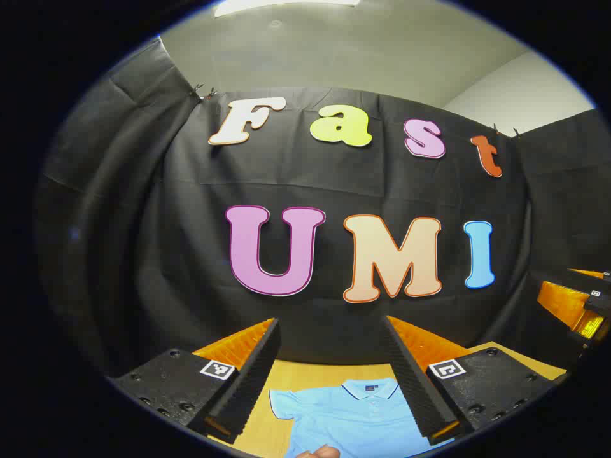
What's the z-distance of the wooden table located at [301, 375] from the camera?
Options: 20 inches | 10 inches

20 inches

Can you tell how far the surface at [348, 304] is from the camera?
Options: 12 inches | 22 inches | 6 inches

22 inches

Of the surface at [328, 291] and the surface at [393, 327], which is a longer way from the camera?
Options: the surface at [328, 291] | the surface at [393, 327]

the surface at [328, 291]

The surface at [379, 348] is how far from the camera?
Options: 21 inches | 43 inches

21 inches

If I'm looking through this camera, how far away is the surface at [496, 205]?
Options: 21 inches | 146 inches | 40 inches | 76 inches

21 inches

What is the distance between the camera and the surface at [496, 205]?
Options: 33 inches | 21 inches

21 inches

